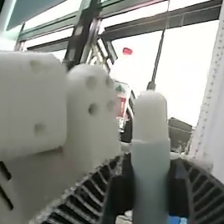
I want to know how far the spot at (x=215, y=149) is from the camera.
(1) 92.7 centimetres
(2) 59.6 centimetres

2

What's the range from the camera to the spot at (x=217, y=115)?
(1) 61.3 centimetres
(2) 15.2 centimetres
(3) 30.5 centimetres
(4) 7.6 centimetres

1

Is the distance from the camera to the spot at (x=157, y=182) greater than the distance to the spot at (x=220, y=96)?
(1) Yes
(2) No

2

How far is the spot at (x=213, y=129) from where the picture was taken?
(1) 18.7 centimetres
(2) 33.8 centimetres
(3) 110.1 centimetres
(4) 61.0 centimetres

4

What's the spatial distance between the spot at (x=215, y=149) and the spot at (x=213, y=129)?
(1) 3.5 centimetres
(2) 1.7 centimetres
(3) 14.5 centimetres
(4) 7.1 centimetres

1

